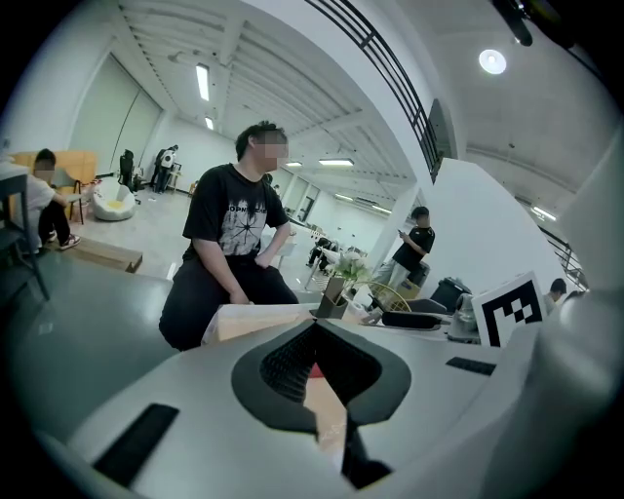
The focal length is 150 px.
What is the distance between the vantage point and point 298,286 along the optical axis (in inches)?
94.71

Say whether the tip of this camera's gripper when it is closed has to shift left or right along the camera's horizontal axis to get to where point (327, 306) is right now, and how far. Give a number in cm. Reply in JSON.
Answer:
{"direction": "right", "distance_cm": 3.6}

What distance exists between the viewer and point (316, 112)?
6.389ft

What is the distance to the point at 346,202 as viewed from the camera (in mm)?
5727

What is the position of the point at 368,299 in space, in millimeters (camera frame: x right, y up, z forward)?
(349, -326, 875)

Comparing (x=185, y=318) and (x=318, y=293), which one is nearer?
(x=185, y=318)

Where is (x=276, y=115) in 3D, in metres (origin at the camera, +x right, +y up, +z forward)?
(-0.748, 2.721, 2.345)

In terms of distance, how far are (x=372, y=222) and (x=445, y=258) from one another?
114.94 inches

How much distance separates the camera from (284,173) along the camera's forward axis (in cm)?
486.8

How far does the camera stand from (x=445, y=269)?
7.271 feet

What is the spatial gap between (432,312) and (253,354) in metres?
1.20

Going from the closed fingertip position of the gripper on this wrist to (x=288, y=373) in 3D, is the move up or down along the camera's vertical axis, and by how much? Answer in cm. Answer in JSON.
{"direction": "down", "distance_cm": 2.2}

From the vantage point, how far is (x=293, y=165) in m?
4.62

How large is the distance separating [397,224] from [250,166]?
101.68 inches

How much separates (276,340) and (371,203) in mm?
5508

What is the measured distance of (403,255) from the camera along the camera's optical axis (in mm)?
1831

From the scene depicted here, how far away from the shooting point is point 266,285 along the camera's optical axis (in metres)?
0.70

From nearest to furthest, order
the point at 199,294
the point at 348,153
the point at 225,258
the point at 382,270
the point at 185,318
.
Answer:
1. the point at 185,318
2. the point at 199,294
3. the point at 225,258
4. the point at 382,270
5. the point at 348,153

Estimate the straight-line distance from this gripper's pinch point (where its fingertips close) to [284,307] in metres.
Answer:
0.39

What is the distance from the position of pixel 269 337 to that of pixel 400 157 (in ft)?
8.98

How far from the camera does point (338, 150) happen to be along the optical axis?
302.7cm

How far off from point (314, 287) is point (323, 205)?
3828 mm

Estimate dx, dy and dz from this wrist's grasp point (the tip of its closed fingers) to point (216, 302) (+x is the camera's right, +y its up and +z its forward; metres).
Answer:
(-0.376, -0.154, 0.376)

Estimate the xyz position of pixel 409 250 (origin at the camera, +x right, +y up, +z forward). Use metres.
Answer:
(1.296, -0.033, 1.784)

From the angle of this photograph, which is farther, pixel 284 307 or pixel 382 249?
pixel 382 249

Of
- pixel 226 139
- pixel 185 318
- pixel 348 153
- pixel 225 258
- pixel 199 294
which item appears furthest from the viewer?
pixel 226 139

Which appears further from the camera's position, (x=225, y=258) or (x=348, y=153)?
(x=348, y=153)
